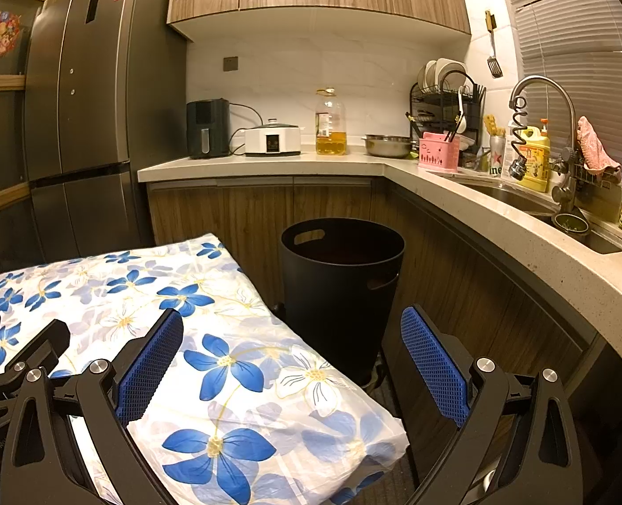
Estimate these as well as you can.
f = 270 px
Input: Could you figure out which of the black bin near column 342, row 290 and point column 382, row 186 is farther away?
Output: point column 382, row 186
Input: In this picture, how far from the camera is point column 250, row 185 (inches)?
Output: about 38.1 inches
Input: So which is further, point column 494, row 340 or point column 369, row 244?
Output: point column 369, row 244
Input: From the camera's point of view, is point column 343, row 25 or point column 444, row 388 farther away?
Output: point column 343, row 25
Input: In this image, is point column 83, row 130 over 50 inches away from the camera? Return a boolean.
Output: false
